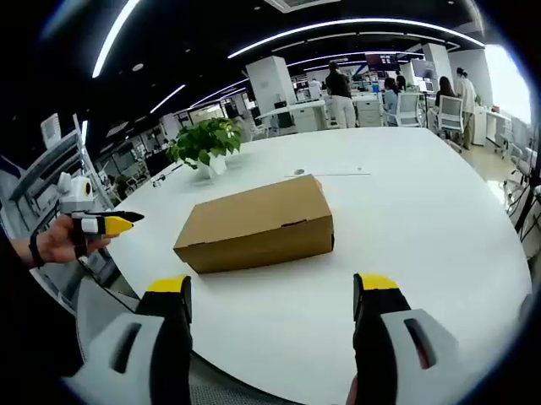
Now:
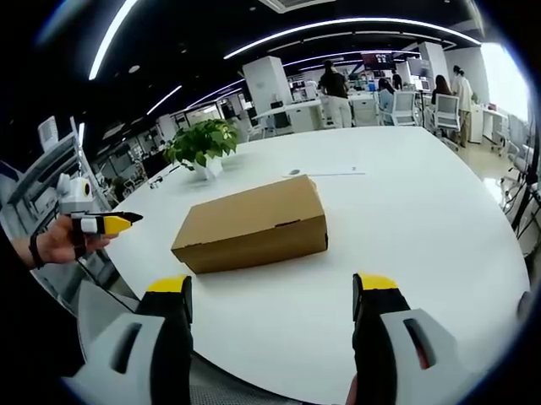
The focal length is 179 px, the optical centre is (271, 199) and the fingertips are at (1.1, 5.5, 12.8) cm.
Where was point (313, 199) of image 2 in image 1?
[319, 199]
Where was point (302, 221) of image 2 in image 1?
[308, 221]
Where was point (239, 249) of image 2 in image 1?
[243, 249]
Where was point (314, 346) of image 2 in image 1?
[317, 348]
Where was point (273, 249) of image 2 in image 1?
[278, 249]
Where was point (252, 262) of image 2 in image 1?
[255, 263]
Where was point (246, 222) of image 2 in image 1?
[250, 221]
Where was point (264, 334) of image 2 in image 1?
[266, 335]
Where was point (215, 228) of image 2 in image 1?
[218, 227]
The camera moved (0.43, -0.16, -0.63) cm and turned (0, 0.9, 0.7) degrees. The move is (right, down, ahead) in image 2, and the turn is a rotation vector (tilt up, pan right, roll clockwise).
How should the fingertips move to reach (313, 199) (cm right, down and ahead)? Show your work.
Match in image 1: (319, 199)
Lens distortion: small
With the camera's turn undone = (319, 199) rotated by (0, -0.9, -0.7) degrees = (316, 198)
Disparity in x = 316 − 313 = 3 px, too small to triangulate
Depth ≈ 30.9 cm
Right of the camera = (x − centre x) × depth / focal length = (313 − 271) × 30.9 / 179 = 7.3 cm
Down from the camera = (y − centre y) × depth / focal length = (199 − 199) × 30.9 / 179 = 0.0 cm
Offset = (right, down, depth) − fingertips = (7.3, 0.0, 30.9) − (1.1, 5.5, 12.8) = (6.2, -5.5, 18.1) cm
Is that point where the fingertips would close? no
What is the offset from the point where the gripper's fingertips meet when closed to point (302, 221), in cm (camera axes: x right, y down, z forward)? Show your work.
Match in image 1: (308, 221)
Lens distortion: small
With the camera's turn undone = (308, 221) rotated by (0, -0.9, -0.7) degrees = (305, 220)
Disparity in x = 305 − 302 = 3 px, too small to triangulate
Depth ≈ 27.4 cm
Right of the camera ≈ 4.9 cm
Down from the camera ≈ 3.4 cm
Offset = (right, down, depth) − fingertips = (4.9, 3.4, 27.4) − (1.1, 5.5, 12.8) = (3.8, -2.1, 14.6) cm
Is that point where the fingertips would close? no
